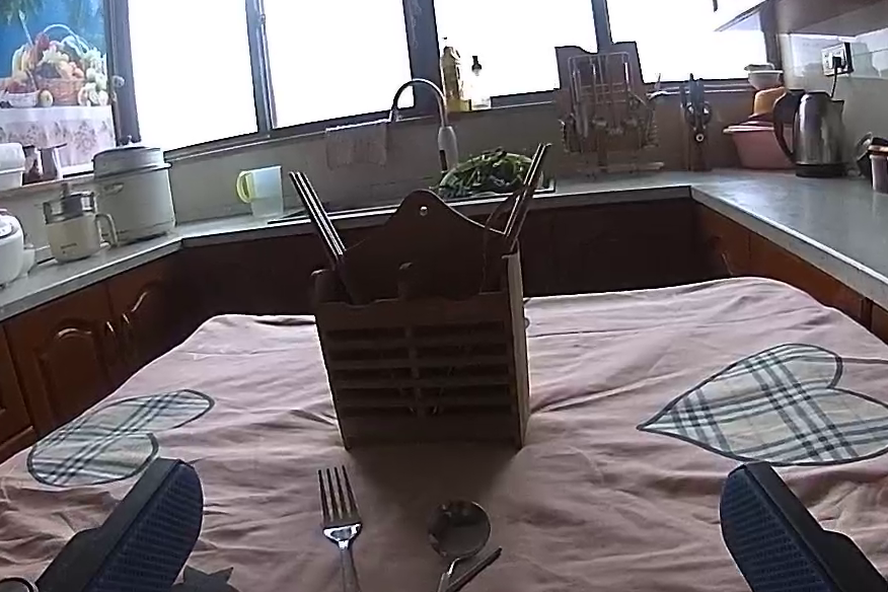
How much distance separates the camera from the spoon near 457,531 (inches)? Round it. 13 inches.
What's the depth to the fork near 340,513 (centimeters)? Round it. 38 centimeters.
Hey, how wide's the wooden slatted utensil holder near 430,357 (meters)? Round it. 0.15 meters.
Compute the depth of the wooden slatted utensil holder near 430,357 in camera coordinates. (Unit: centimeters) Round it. 44 centimeters.
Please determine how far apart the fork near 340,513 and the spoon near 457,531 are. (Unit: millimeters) 95 millimeters.
